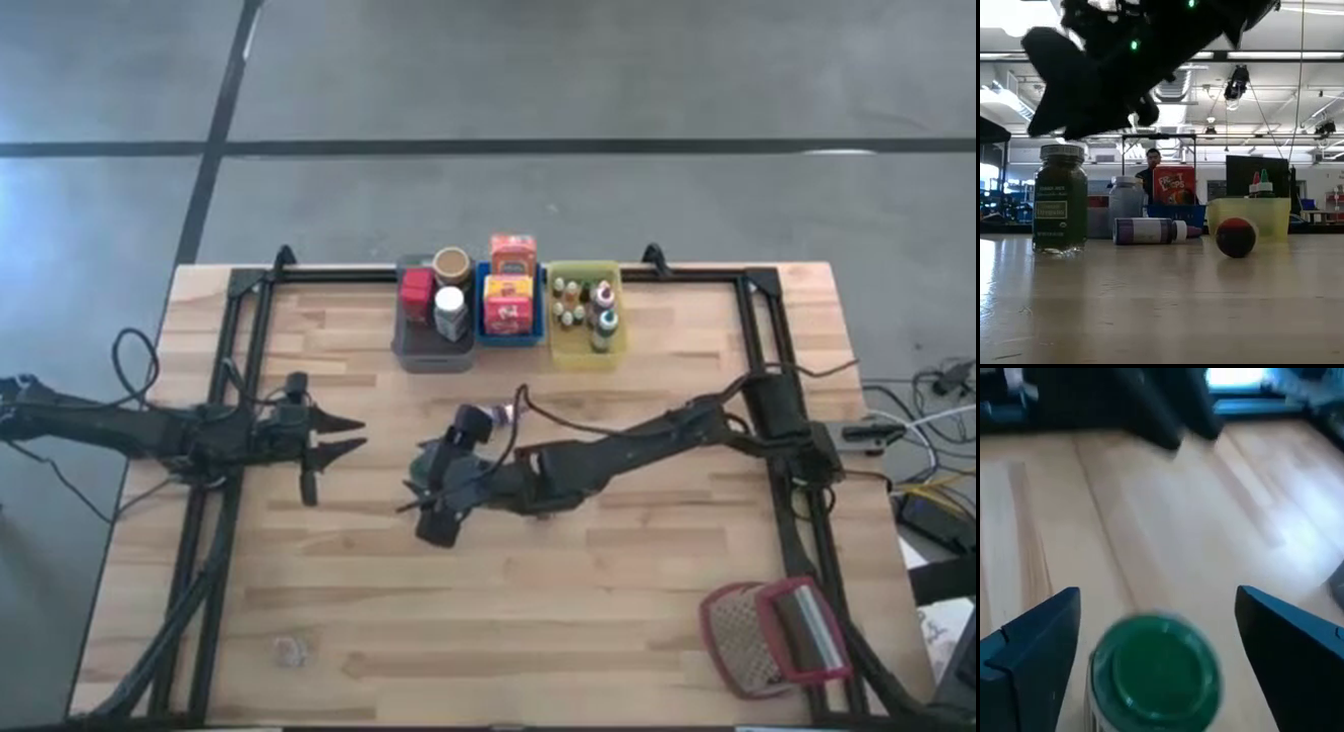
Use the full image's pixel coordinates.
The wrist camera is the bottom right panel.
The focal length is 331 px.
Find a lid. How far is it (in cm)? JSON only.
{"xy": [1156, 665], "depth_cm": 10.8}
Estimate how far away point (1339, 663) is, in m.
0.061
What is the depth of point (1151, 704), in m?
0.101
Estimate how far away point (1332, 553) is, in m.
0.311
